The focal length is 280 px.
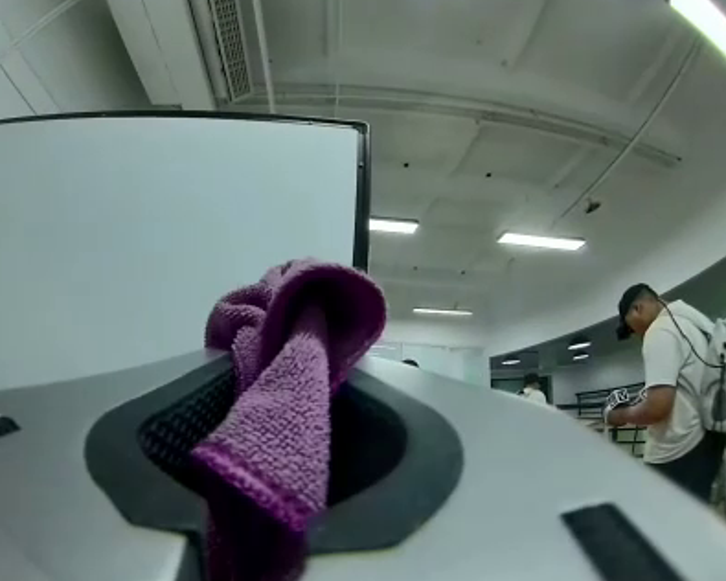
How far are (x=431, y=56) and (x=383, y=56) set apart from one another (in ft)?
1.207

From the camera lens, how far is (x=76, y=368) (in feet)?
0.767

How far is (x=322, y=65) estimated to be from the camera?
5.529 ft

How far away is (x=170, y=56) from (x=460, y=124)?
99.87 inches

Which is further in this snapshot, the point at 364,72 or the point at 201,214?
the point at 364,72

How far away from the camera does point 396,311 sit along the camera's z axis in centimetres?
601.3

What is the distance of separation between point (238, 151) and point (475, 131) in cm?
282.0

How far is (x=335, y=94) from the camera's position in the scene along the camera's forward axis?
71.96 inches

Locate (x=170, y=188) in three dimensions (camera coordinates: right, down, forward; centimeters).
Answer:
(-28.5, -14.3, 32.8)

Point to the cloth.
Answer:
[280,432]

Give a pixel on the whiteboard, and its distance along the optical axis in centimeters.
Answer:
[124, 238], 29.1 centimeters

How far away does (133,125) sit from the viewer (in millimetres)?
343

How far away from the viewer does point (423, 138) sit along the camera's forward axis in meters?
2.618

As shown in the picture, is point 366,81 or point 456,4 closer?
point 456,4

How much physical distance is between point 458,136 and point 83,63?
3199mm

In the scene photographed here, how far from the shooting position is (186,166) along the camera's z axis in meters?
0.344

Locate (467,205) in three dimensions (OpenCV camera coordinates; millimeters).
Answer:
(1460, -1088, 3724)

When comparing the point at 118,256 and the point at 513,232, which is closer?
the point at 118,256

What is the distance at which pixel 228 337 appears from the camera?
0.324ft
